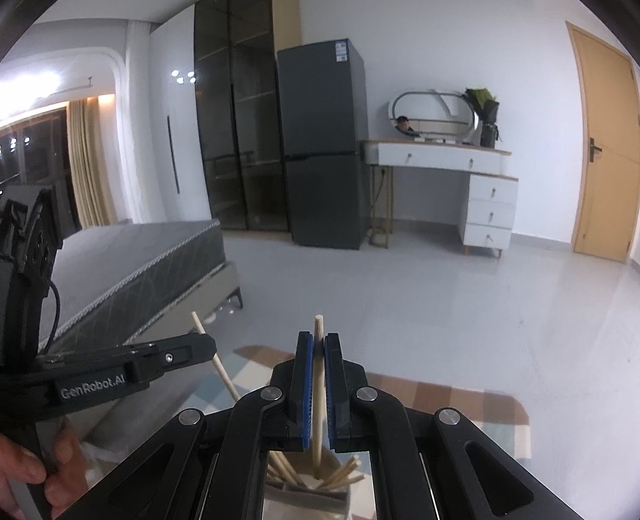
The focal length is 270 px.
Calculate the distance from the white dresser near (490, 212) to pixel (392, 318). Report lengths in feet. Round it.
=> 3 feet
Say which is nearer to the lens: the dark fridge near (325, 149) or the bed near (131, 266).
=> the bed
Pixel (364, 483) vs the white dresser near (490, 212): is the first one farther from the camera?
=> no
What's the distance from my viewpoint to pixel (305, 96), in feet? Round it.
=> 5 feet
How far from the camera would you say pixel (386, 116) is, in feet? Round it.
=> 6 feet
